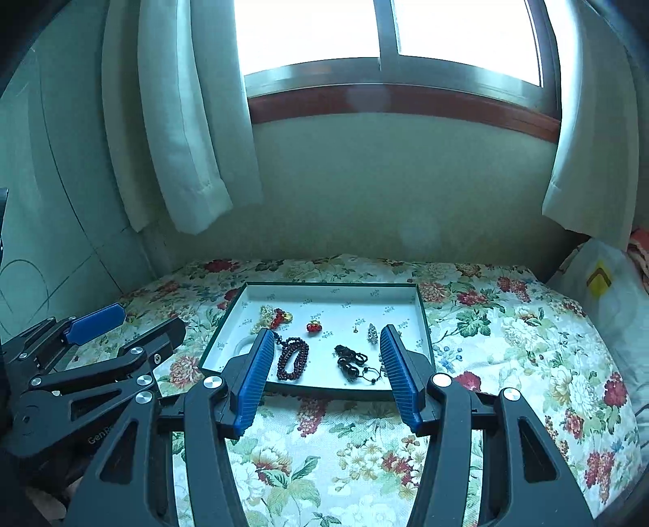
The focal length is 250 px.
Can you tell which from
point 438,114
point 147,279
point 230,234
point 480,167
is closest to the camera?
point 438,114

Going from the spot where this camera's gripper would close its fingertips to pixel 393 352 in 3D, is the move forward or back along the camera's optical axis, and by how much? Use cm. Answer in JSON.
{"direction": "back", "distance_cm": 2.9}

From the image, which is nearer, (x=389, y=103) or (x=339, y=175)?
(x=389, y=103)

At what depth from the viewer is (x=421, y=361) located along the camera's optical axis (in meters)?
0.09

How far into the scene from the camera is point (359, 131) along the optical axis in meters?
0.49

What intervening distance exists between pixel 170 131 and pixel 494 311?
2.282ft

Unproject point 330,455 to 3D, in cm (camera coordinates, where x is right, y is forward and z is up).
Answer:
(0.4, 23.1, -21.5)

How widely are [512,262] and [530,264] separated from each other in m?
0.08

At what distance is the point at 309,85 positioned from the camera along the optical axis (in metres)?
0.50

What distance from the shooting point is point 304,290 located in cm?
46.3

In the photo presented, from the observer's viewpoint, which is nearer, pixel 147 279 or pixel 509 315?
pixel 509 315

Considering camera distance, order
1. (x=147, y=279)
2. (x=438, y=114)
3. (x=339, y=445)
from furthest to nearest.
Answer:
(x=147, y=279), (x=438, y=114), (x=339, y=445)

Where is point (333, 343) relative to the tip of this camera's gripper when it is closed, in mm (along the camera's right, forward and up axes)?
(9, 247, -76)

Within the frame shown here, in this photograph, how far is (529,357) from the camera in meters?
0.29

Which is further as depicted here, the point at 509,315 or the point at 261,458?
the point at 509,315

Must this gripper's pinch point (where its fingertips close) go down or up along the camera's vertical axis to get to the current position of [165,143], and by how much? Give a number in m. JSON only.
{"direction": "up", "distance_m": 0.277}

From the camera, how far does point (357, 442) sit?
24.3cm

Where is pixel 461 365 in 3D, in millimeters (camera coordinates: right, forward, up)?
(200, 312, -139)

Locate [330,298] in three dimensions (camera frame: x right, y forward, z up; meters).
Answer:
(0.006, 0.462, -0.052)

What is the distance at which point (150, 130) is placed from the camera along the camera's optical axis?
1.080 feet

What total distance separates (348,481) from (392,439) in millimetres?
74

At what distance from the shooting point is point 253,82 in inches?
21.30

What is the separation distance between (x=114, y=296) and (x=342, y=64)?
95.7cm

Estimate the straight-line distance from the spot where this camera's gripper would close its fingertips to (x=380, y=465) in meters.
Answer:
0.21

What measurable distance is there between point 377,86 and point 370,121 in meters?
0.09

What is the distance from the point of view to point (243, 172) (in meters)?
0.50

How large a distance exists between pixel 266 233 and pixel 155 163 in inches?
13.91
